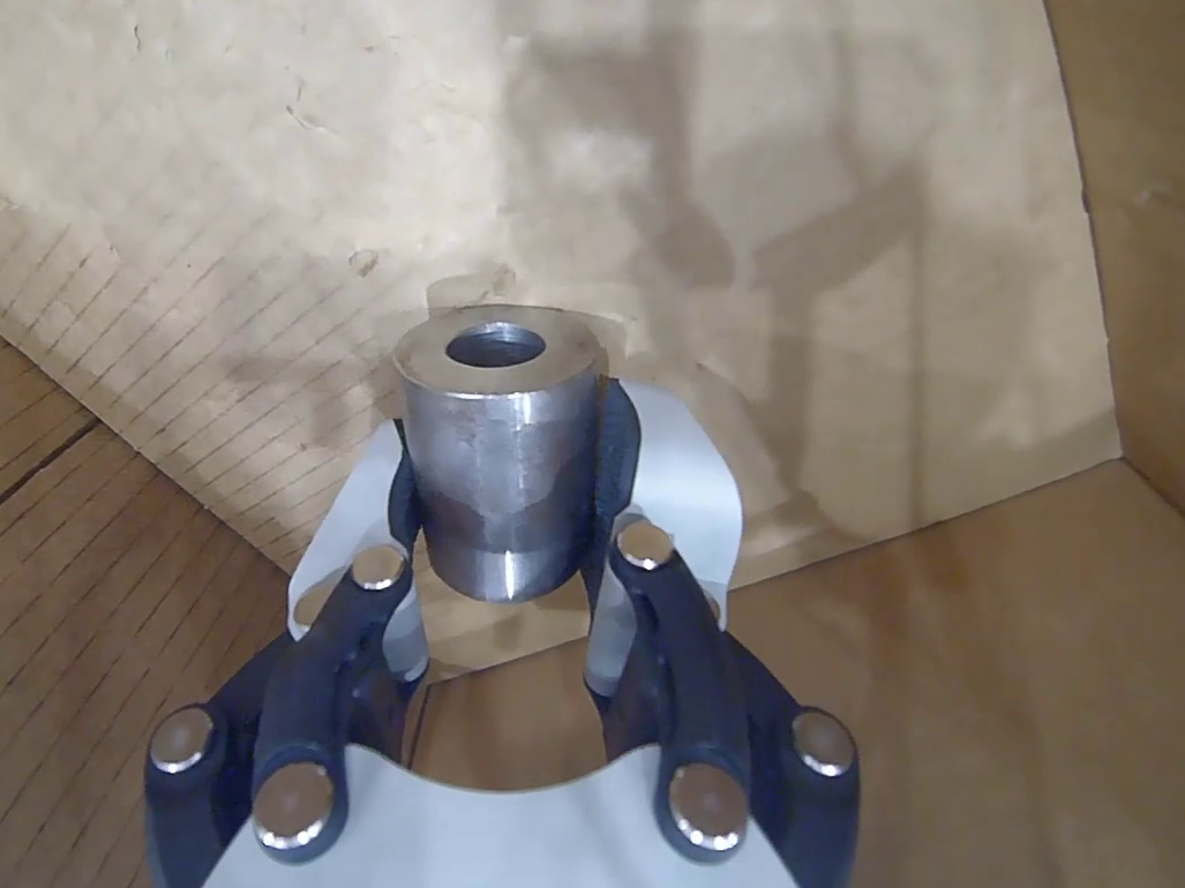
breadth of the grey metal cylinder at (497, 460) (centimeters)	3.4
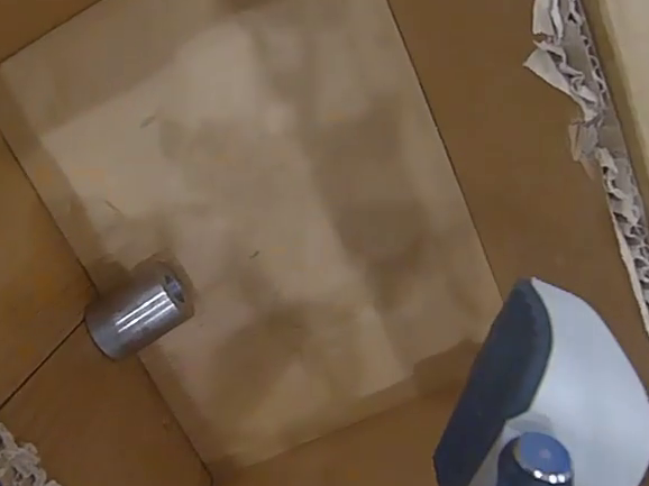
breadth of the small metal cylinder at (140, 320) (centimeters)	3.6
